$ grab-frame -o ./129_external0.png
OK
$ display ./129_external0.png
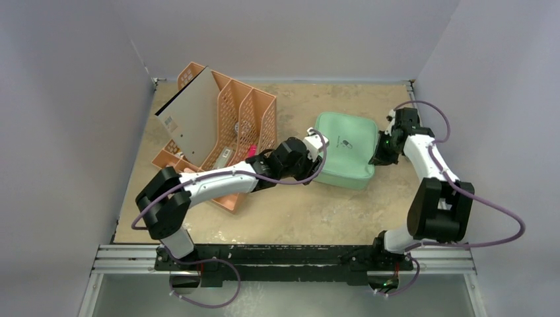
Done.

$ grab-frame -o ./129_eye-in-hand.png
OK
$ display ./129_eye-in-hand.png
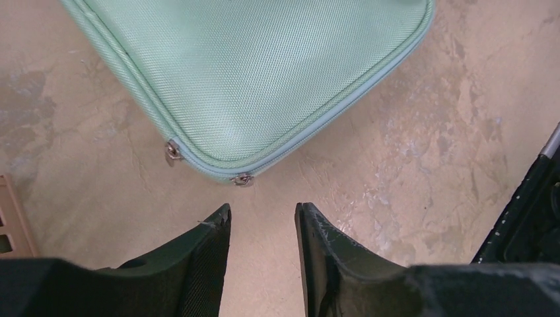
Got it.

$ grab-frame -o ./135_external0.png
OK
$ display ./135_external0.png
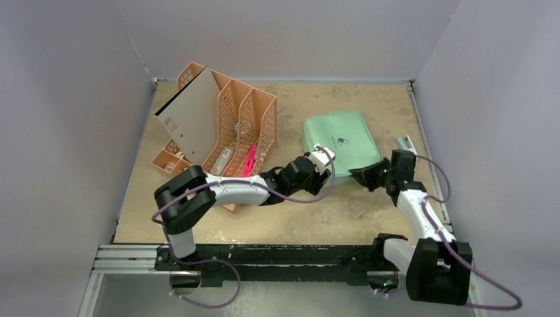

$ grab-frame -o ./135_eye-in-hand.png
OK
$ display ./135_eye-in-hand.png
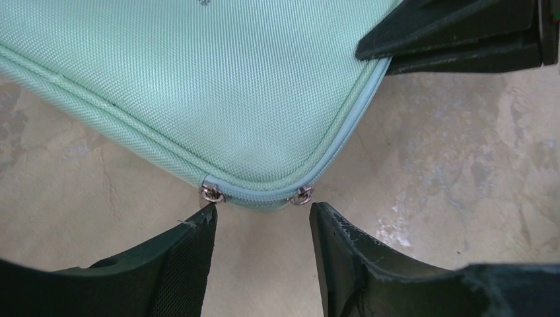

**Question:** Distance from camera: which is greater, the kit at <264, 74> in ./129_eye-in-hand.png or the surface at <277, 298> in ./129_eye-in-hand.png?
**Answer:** surface at <277, 298> in ./129_eye-in-hand.png

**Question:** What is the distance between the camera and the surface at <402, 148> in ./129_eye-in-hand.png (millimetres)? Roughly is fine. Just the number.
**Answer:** 294

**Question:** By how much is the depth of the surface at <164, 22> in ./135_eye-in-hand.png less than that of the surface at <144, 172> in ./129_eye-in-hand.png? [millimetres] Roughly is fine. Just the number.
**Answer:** 100

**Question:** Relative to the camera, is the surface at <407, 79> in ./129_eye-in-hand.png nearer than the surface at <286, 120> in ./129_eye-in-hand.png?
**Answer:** No.

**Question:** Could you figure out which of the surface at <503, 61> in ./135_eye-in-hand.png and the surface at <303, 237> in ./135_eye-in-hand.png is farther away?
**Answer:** surface at <303, 237> in ./135_eye-in-hand.png

